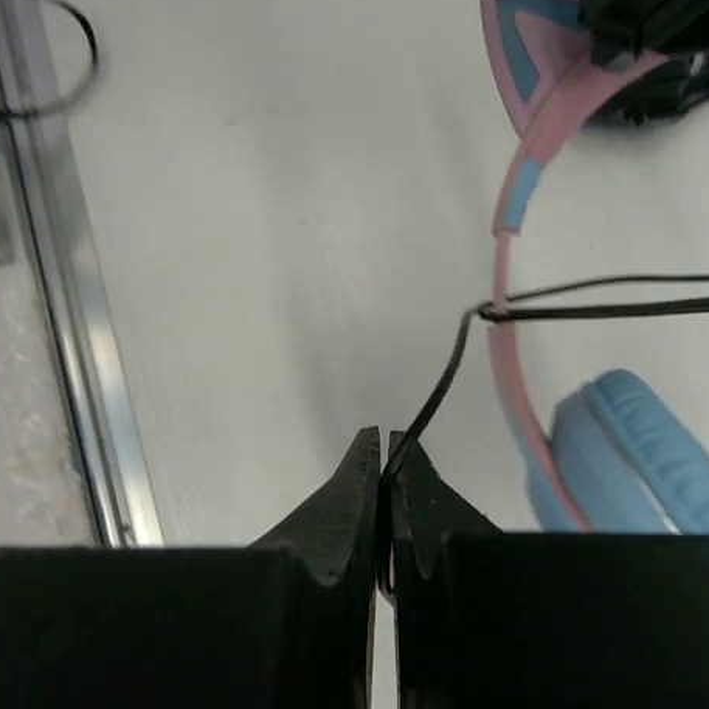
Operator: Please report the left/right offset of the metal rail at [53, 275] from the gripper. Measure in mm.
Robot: 225mm to the left
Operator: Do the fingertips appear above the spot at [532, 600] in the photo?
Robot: Yes
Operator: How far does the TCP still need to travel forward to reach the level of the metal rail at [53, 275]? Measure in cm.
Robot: Around 23.2cm
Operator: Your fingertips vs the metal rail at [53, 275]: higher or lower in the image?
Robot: Lower
